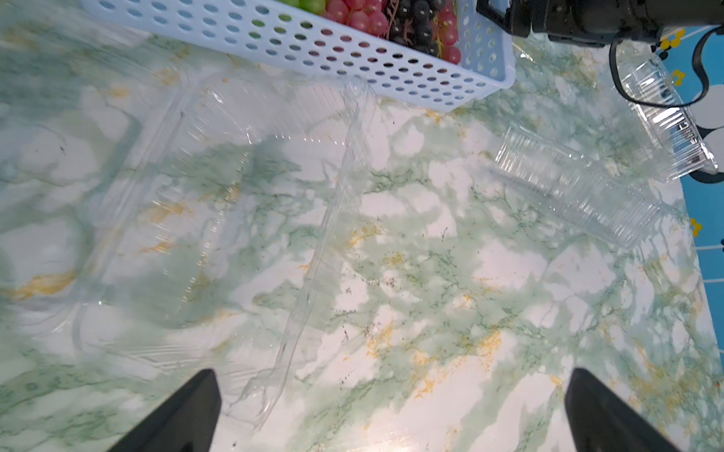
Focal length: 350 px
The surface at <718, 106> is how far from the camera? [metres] 0.604 m
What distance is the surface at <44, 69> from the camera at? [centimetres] 23.1 cm
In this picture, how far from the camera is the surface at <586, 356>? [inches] 16.5 in
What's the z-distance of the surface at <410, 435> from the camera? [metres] 0.310 m
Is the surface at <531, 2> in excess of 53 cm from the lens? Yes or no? no
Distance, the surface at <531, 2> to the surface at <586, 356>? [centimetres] 37.3 cm
